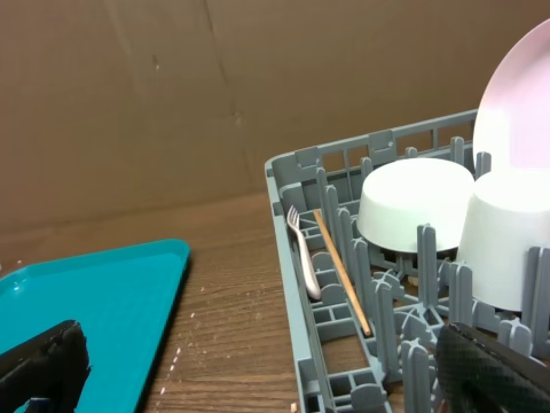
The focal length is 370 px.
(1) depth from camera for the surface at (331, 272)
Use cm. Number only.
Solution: 38.2
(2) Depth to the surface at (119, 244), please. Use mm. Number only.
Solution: 580
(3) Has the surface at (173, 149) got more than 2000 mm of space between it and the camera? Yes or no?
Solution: no
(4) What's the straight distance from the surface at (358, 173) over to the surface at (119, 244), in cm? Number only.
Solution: 38.0
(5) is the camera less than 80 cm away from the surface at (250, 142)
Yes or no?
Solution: yes
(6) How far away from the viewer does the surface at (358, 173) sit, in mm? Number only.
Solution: 491
